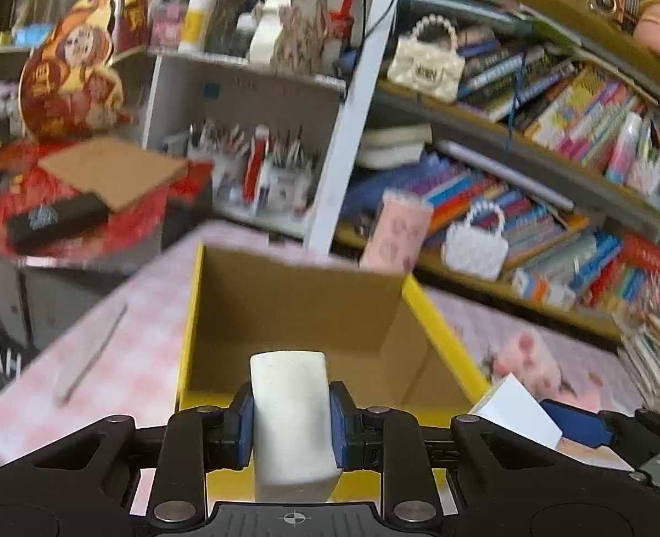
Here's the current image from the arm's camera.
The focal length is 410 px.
> Which of point 40,130 and point 542,415 is at the greater distance from the camera?
point 40,130
> Which of point 121,181 and point 273,194 is at the greater distance from the camera?
point 273,194
> Which of point 587,421 and point 200,158 is at the greater distance from the camera?
point 200,158
> Need depth of point 270,402 from the camera.
12.9 cm
